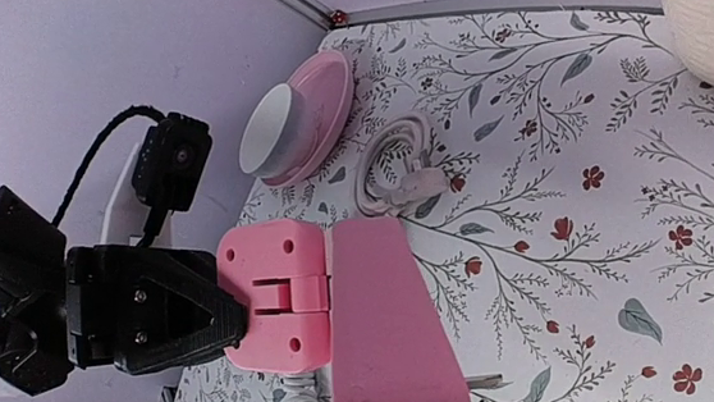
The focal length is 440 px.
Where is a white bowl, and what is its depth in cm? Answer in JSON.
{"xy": [279, 137], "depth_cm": 46.4}
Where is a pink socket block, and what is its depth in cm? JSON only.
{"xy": [271, 261], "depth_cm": 17.7}
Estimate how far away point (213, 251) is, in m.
0.698
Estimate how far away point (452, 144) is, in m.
0.374
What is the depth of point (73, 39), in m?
0.468
